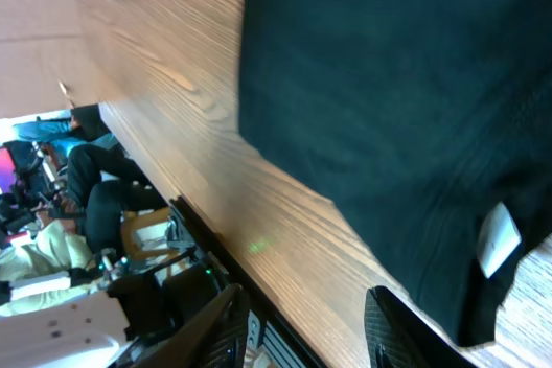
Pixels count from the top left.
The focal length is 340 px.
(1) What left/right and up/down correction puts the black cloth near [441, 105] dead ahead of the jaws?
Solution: Right 75 millimeters / up 30 millimeters.
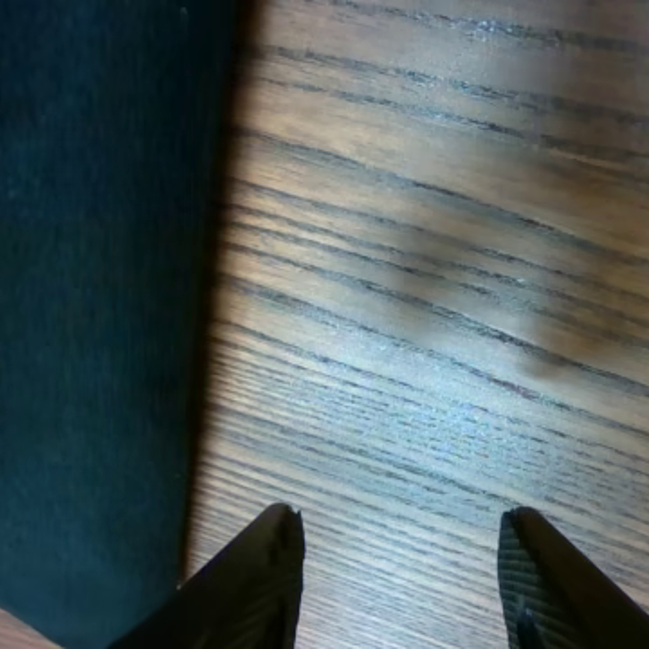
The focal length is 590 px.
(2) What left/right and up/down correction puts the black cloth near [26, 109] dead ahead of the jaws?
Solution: Left 64 millimeters / up 63 millimeters.
